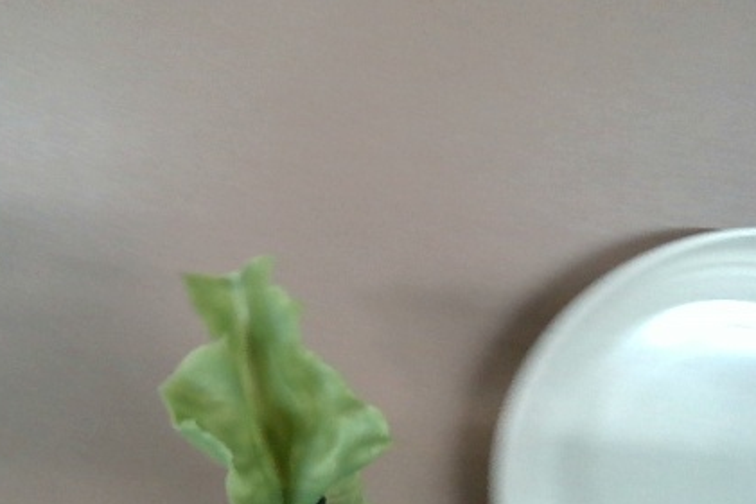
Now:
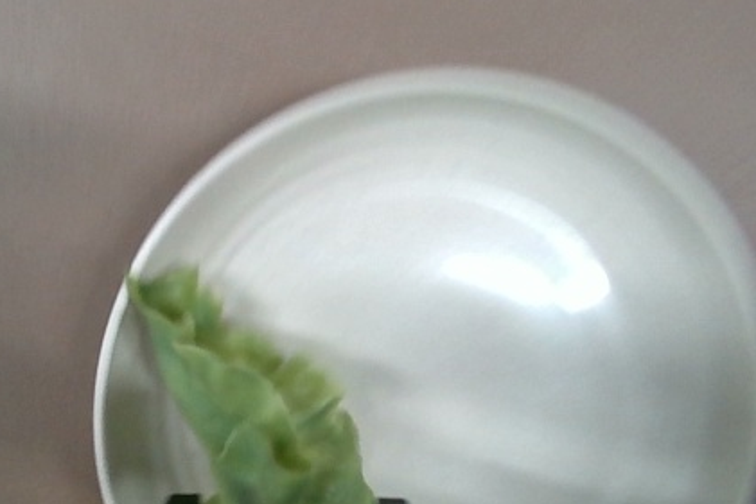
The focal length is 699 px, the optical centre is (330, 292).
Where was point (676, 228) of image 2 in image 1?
out of view
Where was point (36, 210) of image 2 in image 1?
[419, 364]
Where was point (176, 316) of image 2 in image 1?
moved
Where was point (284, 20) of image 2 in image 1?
[583, 197]
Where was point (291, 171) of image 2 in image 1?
[618, 311]
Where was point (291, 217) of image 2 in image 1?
[616, 342]
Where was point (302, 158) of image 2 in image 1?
[626, 301]
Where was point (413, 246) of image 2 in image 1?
[708, 347]
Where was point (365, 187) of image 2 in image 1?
[668, 311]
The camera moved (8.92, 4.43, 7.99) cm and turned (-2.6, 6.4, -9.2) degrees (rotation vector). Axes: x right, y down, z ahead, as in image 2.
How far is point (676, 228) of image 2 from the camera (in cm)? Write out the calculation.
Same point in image 1: out of view, so can't triangulate
Depth ~ 20.4 cm
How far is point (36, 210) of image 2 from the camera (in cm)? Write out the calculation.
Same point in image 1: (419, 364)
Lens distortion: small
Corrected for the turn = (419, 364) rotated by (2.6, -6.4, 9.2) degrees = (331, 339)
Shift in x = 331 - 36 = 295 px
Pixels from centre = 331 - 330 = 1 px
Depth = (focal length * move right - pixels from centre * move ahead) / shift = (699 * 8.92 - 1 * 7.99) / 295 = (6235.08 - 7.99) / 295 = 6227.09 / 295 = 21.1 cm
